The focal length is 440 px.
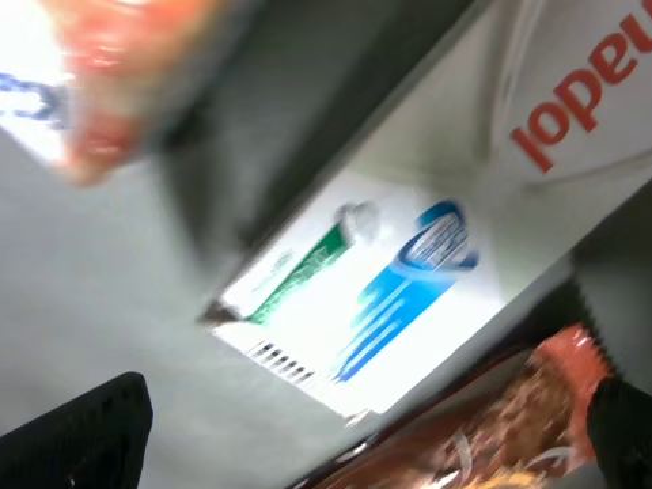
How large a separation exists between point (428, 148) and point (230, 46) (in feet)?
0.163

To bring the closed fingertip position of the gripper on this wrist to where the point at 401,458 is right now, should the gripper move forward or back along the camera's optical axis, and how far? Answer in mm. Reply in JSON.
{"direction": "forward", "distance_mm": 35}

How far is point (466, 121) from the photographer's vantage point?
0.267ft

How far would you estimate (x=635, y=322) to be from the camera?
0.386 feet

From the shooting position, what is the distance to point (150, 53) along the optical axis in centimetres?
7.8

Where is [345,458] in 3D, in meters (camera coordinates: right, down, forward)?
(0.007, 0.071, 0.146)

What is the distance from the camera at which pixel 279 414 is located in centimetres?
14.1

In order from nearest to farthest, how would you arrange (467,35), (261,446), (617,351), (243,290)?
(467,35) → (243,290) → (617,351) → (261,446)

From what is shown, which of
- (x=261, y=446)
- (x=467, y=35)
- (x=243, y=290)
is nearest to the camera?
(x=467, y=35)

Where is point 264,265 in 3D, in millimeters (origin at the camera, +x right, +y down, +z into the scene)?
(-13, 4, 95)

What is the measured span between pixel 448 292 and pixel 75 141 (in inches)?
3.11

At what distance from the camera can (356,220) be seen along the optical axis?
0.295ft

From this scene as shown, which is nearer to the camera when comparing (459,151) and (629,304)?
(459,151)

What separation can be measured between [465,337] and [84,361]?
0.111 meters

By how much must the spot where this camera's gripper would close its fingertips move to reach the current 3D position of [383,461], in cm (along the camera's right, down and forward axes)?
(0.9, 3.3, 3.9)

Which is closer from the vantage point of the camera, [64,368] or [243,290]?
[243,290]

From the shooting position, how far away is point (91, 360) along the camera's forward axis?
13.8 cm

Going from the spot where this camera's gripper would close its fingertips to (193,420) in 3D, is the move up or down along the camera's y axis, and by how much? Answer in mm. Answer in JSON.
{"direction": "down", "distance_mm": 22}

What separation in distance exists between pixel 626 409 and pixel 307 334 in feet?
0.217

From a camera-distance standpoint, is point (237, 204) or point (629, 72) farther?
point (237, 204)

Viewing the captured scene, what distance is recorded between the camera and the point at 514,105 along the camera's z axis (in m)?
0.080

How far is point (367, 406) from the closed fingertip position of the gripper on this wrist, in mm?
19

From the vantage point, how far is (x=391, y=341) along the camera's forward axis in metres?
0.102

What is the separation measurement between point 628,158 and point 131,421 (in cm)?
11.3

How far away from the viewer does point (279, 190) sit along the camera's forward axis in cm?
11.1

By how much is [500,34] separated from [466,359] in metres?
0.089

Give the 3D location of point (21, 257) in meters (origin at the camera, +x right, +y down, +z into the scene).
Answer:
(-0.080, 0.003, 0.125)
